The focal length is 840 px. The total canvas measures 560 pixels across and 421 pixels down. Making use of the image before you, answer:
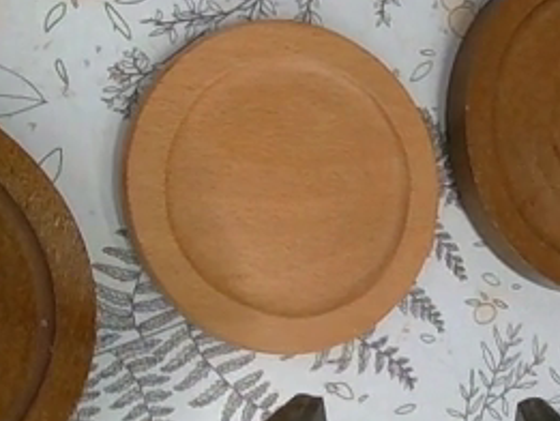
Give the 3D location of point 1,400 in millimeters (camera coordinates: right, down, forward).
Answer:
(-64, 44, 204)

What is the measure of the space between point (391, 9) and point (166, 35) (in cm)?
6.6

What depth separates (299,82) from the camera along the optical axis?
0.233m

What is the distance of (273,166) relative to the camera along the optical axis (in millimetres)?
231

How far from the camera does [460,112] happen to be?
247mm

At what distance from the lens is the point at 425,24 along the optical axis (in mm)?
254

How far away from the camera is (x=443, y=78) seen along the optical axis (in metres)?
0.255

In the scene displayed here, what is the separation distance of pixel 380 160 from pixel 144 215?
0.067m

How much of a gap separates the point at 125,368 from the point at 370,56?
0.352ft

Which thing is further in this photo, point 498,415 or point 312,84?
point 498,415

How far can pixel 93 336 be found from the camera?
209 mm

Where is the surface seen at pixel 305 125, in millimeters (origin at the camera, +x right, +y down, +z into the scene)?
(8, -23, 234)

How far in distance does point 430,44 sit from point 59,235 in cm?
12.0

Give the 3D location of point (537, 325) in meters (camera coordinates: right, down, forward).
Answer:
(0.085, 0.038, 0.266)

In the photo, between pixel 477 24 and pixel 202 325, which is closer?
pixel 202 325

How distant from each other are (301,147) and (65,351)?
8.0 centimetres

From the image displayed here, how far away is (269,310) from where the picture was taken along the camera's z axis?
0.754 ft

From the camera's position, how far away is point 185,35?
23.0 centimetres

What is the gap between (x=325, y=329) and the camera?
23.4 centimetres

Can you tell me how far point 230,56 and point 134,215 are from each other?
48 mm

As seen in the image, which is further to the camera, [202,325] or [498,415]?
[498,415]
